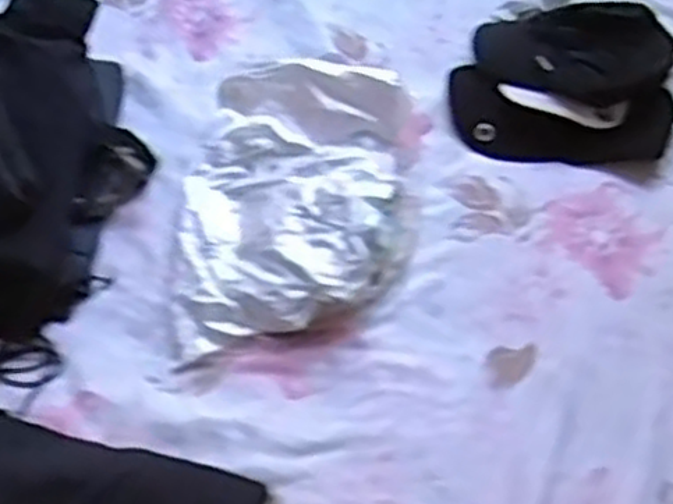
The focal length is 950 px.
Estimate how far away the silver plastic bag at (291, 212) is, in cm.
105.9
